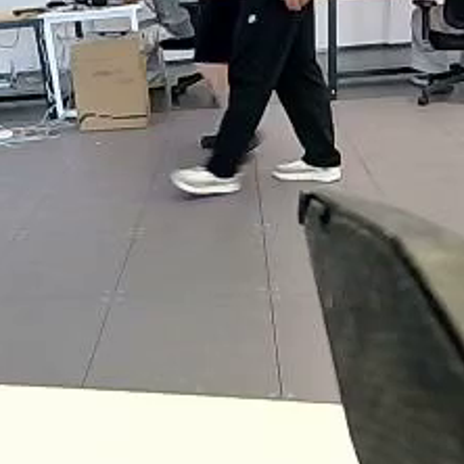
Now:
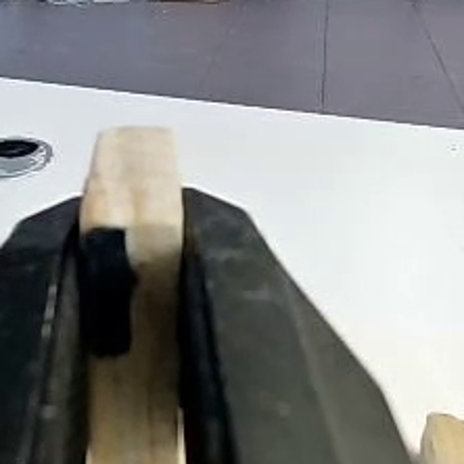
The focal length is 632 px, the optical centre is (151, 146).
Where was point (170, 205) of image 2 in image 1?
out of view
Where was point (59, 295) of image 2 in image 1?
on the gripper
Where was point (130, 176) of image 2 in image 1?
out of view
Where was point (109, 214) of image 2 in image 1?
out of view
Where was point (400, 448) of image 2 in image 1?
on the gripper
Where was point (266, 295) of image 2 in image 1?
out of view
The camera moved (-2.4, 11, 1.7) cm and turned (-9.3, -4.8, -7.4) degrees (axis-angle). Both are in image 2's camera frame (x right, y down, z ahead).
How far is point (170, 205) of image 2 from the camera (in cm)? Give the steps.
Same point in image 1: out of view, so can't triangulate
Depth ≈ 7.8 cm
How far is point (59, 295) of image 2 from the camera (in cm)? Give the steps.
Same point in image 1: it moves with the camera, so can't triangulate
Depth ≈ 6.9 cm
